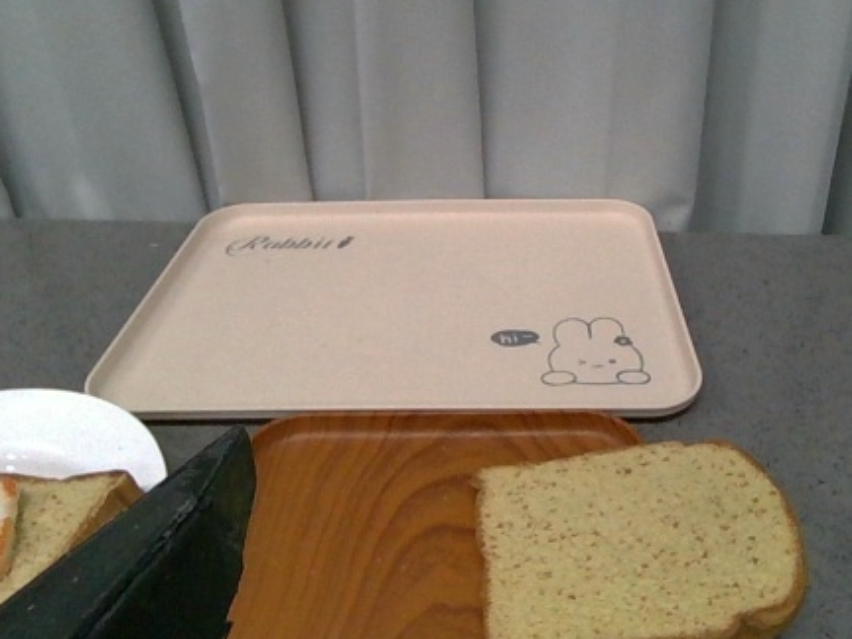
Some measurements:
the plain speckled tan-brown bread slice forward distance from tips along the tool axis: 159 mm
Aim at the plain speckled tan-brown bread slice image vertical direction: down
